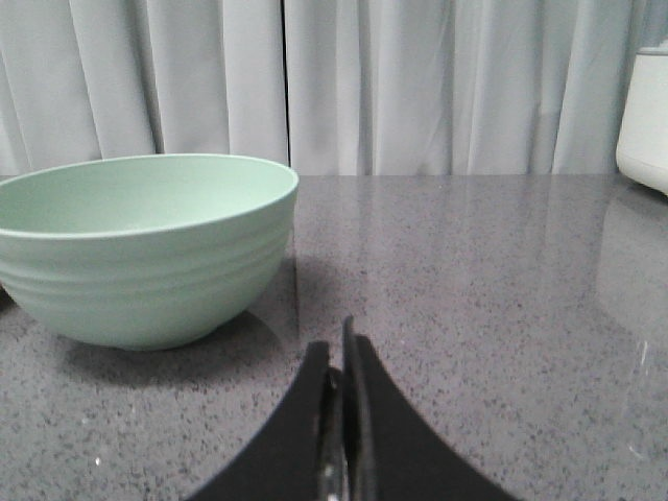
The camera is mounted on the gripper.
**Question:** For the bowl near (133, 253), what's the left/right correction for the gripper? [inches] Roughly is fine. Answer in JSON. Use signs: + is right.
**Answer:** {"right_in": -4}

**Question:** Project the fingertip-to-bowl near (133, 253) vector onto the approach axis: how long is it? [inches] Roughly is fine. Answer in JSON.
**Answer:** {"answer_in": 5}

